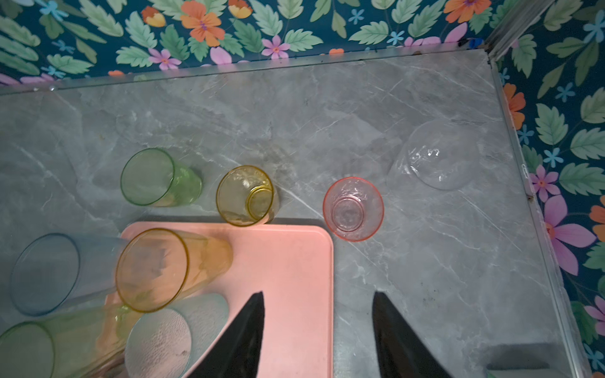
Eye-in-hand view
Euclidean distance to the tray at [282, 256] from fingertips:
29 cm
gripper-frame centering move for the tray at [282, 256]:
left by 5 cm; down by 18 cm
